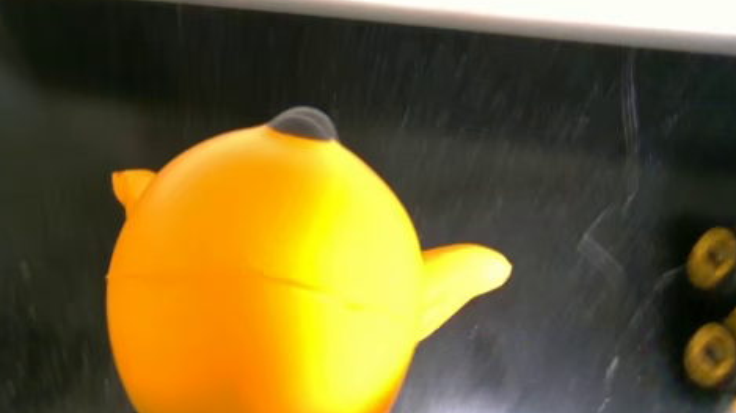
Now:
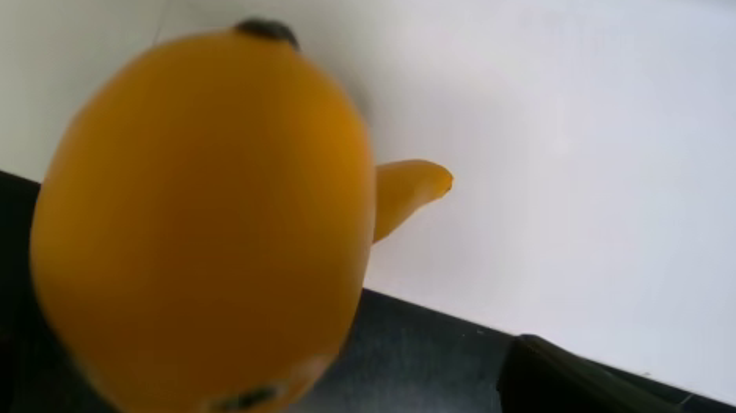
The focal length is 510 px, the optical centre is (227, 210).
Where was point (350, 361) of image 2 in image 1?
[450, 179]
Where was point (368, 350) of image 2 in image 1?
[466, 165]
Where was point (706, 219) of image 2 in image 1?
out of view
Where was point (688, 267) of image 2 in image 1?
out of view
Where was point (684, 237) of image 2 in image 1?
out of view
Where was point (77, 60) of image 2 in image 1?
out of view
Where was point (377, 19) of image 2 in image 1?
out of view
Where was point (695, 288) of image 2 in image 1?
out of view
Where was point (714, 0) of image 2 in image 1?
out of view
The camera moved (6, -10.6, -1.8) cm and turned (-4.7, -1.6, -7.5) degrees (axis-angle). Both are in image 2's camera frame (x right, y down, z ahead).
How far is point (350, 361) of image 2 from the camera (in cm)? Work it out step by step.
In image 1: (450, 179)
Lens distortion: small
With the camera's turn undone = (450, 179) rotated by (4.7, 1.6, 7.5) degrees = (474, 167)
Parallax in y = 167 - 361 = -194 px
Pixels from centre = 167 - 210 = -43 px
Depth = (focal length · move down - pixels from centre · move ahead) / parallax = (510 · (-10.6) - (-43) · (-1.8)) / (-194) = (-5406 - 77.4) / (-194) = -5483.4 / (-194) = 28.3 cm
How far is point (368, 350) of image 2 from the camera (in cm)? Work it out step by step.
In image 1: (466, 165)
Lens distortion: small
With the camera's turn undone = (466, 165) rotated by (4.7, 1.6, 7.5) degrees = (492, 155)
Parallax in y = 155 - 350 = -195 px
Pixels from centre = 155 - 210 = -55 px
Depth = (focal length · move down - pixels from centre · move ahead) / parallax = (510 · (-10.6) - (-55) · (-1.8)) / (-195) = (-5406 - 99) / (-195) = -5505 / (-195) = 28.2 cm
